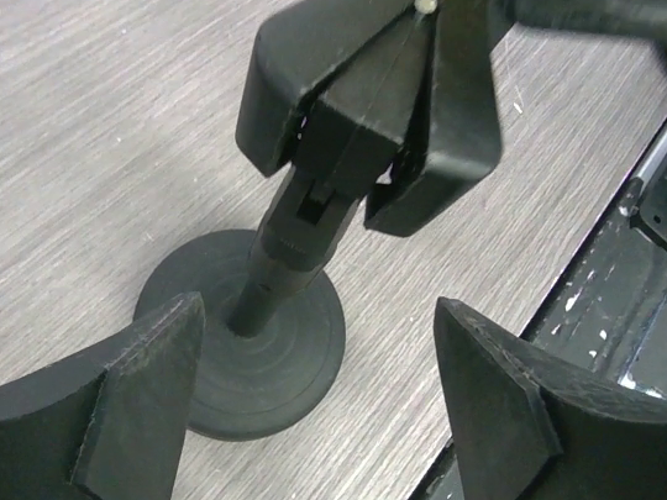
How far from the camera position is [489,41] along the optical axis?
0.088m

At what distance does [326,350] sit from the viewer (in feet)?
0.924

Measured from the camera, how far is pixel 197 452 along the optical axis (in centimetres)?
25.7

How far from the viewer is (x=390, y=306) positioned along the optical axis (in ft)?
1.024

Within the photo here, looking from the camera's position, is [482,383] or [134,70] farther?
[134,70]

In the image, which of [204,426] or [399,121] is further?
[204,426]

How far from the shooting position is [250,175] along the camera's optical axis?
31.6 cm

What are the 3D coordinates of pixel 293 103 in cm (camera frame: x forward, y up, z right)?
(7.5, 2.1, -0.6)

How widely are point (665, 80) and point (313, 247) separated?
457 millimetres

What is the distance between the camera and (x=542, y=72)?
1.378 ft

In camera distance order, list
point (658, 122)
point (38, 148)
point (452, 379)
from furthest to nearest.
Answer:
point (658, 122) → point (38, 148) → point (452, 379)

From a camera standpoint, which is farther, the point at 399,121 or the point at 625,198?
the point at 625,198

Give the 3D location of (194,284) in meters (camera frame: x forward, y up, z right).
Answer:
(0.272, -0.018, -0.071)

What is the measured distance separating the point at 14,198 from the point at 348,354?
0.642ft

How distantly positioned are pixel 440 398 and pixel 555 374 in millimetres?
223

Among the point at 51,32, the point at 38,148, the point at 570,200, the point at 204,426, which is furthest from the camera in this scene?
the point at 570,200

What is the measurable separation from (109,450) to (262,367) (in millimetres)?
183

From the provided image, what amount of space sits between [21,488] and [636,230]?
417 millimetres

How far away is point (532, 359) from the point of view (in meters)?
0.096

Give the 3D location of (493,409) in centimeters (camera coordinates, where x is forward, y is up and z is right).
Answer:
(9.7, -2.9, 2.9)

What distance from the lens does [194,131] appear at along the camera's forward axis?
1.038 feet

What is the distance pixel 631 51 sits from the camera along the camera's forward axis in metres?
0.461

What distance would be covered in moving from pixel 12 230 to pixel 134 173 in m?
0.068
